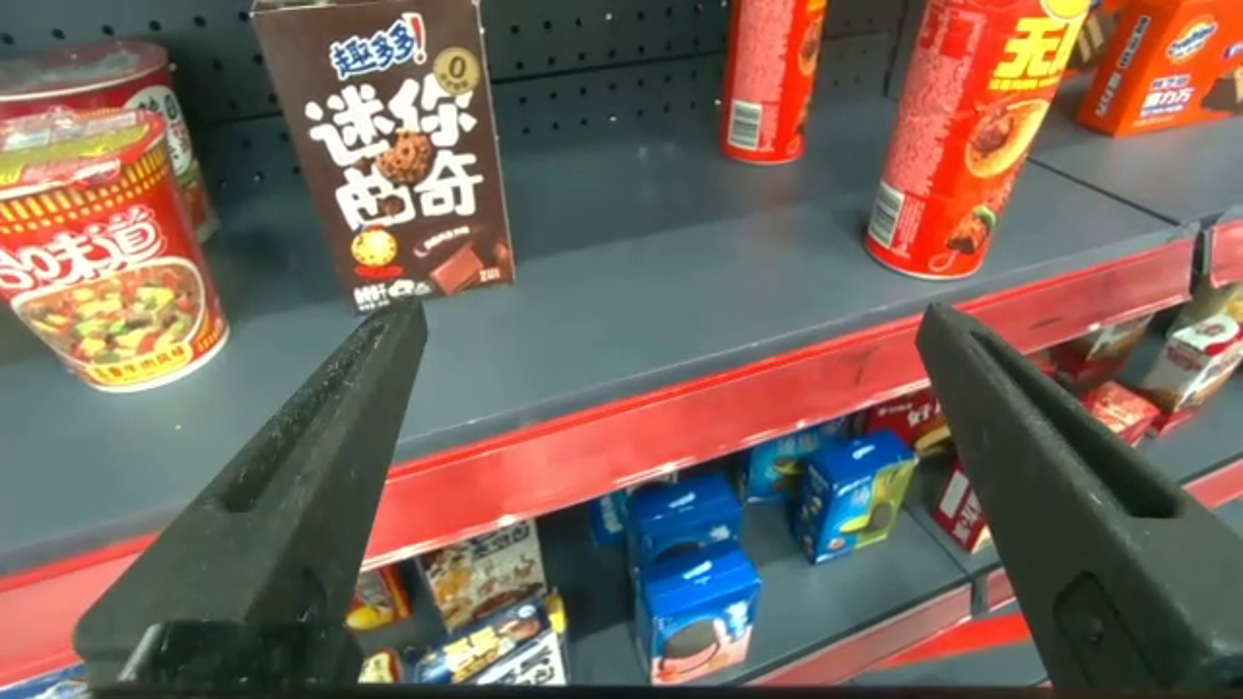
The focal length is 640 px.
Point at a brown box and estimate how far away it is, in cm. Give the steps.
Location: (377, 70)
Endpoints: (299, 158), (493, 131)
Size in the image = sqrt((493 - 299)^2 + (158 - 131)^2) = 196 px
Real size: about 9.3 cm
Depth = focal length * real size / size in the image = 640 * 9.3 / 196 = 30.4 cm
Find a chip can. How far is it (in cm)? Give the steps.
Location: (770, 30)
Endpoints: (726, 73), (813, 84)
Size in the image = sqrt((813 - 726)^2 + (84 - 73)^2) = 88 px
Real size: about 6.6 cm
Depth = focal length * real size / size in the image = 640 * 6.6 / 88 = 48.0 cm
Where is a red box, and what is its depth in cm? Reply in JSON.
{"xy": [1168, 84], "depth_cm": 52.5}
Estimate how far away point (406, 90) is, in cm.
29.6
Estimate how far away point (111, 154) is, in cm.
24.8
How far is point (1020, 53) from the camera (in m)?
0.316
